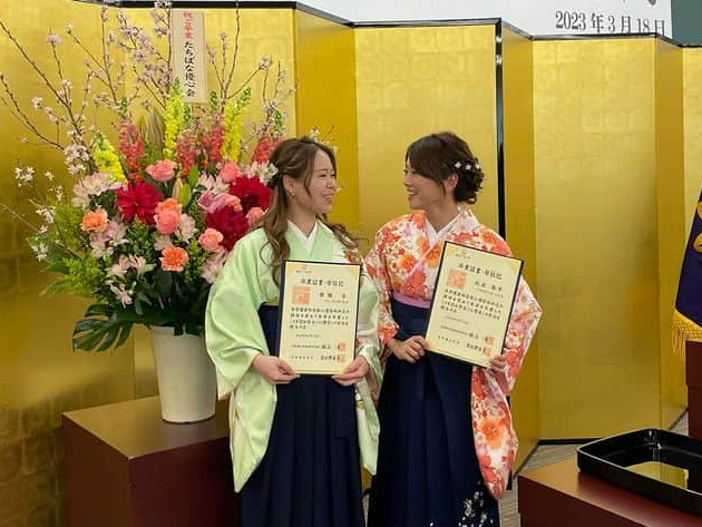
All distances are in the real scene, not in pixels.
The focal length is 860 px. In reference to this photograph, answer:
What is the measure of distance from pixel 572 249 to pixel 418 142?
1.97 m

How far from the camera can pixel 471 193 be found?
2.42m

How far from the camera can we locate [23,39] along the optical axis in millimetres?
2634

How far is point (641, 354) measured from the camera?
4.24 m

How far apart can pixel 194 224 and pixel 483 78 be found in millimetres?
1668

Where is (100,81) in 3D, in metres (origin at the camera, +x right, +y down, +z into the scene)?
(-0.84, -0.61, 2.85)

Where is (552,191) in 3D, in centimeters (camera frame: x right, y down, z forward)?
(96, -35, 408)

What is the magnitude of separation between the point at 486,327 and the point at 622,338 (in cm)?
219

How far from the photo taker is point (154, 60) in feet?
9.06

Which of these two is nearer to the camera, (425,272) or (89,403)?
(425,272)

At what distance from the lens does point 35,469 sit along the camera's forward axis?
275 centimetres

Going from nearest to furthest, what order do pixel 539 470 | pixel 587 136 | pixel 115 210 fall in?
pixel 539 470
pixel 115 210
pixel 587 136

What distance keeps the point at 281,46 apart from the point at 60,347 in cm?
126

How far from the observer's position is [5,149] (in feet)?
8.58

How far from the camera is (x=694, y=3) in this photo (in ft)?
18.8

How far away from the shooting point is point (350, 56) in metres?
3.47

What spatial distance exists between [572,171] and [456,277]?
2019 millimetres

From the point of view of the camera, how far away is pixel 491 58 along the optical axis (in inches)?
136

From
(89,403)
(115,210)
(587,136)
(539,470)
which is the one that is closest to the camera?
(539,470)

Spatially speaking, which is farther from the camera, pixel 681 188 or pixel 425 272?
pixel 681 188

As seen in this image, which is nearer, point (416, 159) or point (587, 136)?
point (416, 159)

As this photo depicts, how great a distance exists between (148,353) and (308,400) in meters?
1.00

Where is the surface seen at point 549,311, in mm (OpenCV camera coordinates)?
(955, 227, 4145)
